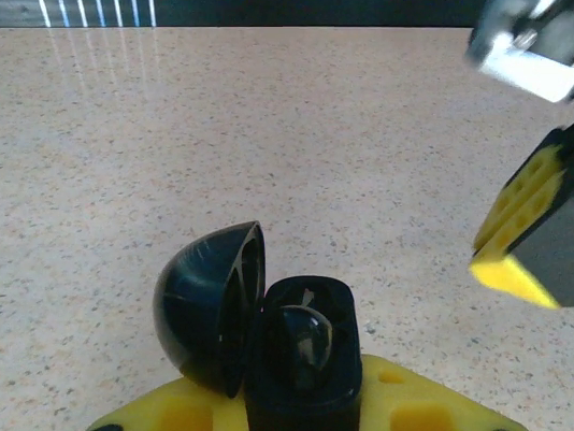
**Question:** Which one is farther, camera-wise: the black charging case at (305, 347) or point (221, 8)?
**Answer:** point (221, 8)

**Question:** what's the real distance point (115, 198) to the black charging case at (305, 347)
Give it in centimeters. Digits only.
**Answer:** 28.8

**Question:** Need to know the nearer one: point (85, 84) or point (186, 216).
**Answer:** point (186, 216)

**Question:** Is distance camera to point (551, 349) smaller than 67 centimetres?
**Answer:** yes

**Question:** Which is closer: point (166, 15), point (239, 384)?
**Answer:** point (239, 384)

